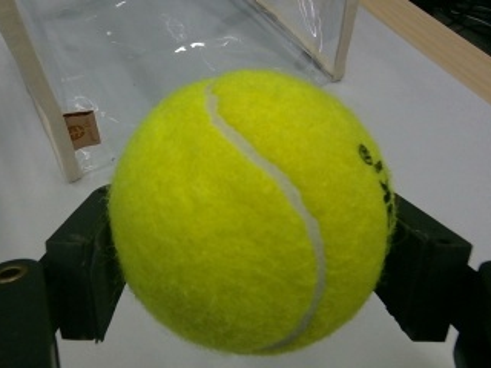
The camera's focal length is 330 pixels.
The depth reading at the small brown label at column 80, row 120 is 19.8 centimetres.
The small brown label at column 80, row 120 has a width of 1.7 centimetres.
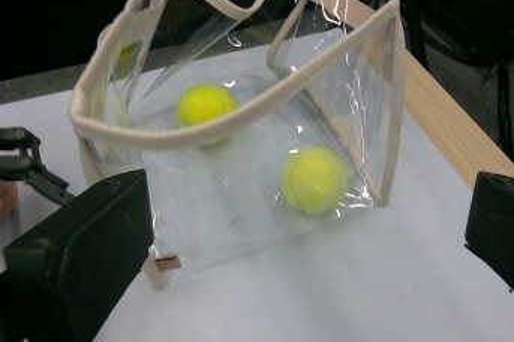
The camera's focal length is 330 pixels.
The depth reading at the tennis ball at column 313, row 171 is 30.1 centimetres.
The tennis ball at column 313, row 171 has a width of 6.3 centimetres.
